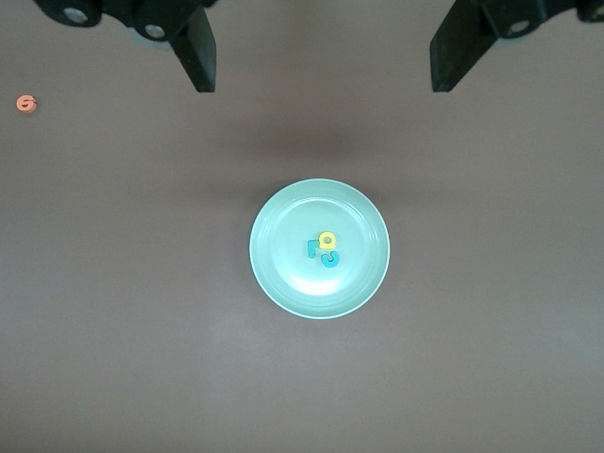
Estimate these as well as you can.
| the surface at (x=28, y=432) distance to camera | 49 cm. |
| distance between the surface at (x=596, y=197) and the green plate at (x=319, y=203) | 43 cm. |
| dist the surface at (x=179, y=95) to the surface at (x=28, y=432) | 52 cm. |
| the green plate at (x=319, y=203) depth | 54 cm. |
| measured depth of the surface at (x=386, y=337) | 52 cm. |
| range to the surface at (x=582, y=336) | 53 cm. |
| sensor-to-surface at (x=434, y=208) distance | 55 cm. |
